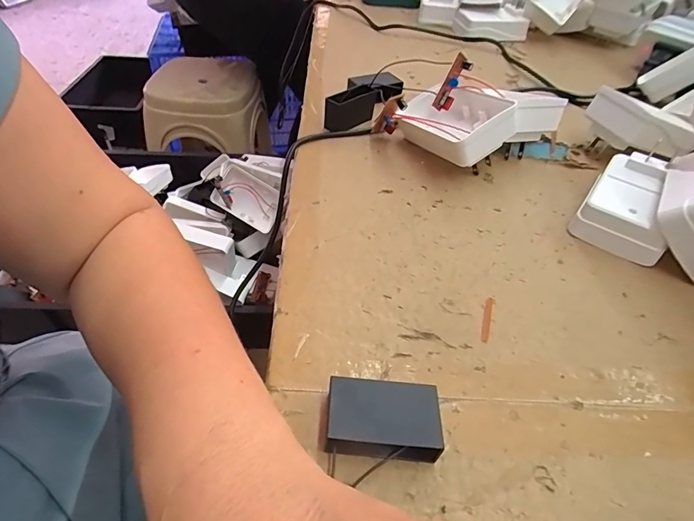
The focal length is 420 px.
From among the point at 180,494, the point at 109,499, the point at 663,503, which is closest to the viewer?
the point at 180,494

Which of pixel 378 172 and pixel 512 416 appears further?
pixel 378 172

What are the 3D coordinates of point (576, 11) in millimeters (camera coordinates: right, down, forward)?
(294, -321, 558)

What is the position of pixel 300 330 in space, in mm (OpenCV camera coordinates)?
(-26, 38, 226)

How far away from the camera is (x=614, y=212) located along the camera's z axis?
284mm

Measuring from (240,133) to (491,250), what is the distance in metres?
0.934

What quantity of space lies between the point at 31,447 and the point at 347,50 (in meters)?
0.629

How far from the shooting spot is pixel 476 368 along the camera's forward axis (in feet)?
0.723

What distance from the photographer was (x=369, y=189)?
31.8 cm

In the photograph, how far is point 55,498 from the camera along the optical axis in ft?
0.843

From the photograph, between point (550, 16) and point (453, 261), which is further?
point (550, 16)

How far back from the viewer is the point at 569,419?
20.5 centimetres

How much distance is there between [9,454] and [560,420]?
317 millimetres

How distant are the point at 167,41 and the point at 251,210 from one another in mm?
1358

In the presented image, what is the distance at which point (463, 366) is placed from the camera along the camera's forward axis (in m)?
0.220

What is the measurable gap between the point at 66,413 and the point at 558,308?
33.4cm

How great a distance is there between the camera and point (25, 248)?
0.197m

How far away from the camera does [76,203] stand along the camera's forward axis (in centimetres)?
20.1

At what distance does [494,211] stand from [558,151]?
119mm

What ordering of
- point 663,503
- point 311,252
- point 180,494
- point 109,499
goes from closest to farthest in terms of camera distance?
point 180,494
point 663,503
point 311,252
point 109,499

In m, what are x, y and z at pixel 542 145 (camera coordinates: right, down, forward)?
(0.178, -0.106, 0.394)

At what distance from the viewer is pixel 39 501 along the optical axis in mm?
252
